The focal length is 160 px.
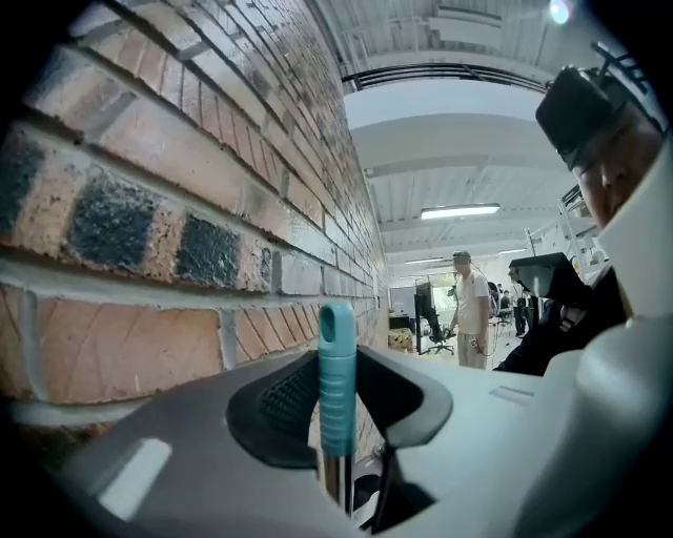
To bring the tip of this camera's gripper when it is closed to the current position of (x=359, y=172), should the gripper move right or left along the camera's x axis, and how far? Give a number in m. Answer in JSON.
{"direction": "right", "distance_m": 0.150}

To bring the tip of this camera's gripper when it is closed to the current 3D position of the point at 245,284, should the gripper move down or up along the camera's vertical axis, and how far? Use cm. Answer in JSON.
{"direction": "up", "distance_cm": 4.0}

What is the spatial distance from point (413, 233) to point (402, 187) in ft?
6.34

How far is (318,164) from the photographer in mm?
302

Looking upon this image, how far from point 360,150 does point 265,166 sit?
4.013 ft

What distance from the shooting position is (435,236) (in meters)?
3.83

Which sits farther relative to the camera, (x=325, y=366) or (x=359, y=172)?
(x=359, y=172)

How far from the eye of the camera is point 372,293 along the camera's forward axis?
0.92 m

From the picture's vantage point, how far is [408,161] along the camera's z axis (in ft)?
4.89

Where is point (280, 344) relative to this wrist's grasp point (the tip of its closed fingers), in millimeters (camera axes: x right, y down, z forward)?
(-67, 27, 43)

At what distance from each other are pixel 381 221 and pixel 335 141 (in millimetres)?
2783

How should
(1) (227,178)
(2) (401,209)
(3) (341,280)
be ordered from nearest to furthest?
(1) (227,178), (3) (341,280), (2) (401,209)

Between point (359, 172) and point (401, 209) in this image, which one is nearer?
point (359, 172)

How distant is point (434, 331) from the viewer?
327.4 cm

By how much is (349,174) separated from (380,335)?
110.9 cm

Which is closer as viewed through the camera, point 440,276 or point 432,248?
point 432,248

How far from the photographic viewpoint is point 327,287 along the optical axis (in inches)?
11.49

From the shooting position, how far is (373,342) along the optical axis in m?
0.83

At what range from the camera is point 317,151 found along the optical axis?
0.987 ft

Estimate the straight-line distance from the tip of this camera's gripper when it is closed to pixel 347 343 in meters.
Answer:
0.02

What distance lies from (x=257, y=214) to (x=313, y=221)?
0.13 meters

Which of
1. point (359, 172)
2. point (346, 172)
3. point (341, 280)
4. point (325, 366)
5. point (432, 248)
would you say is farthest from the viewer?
point (432, 248)

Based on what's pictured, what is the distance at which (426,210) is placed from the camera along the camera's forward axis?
1924 millimetres

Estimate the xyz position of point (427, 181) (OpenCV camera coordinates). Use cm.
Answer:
(128.0, -122.0, 187.6)

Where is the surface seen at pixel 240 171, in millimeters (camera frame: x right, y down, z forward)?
(-88, -89, 120)

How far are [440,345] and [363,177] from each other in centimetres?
417.9

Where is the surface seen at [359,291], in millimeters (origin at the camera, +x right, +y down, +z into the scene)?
(83, 84, 557)
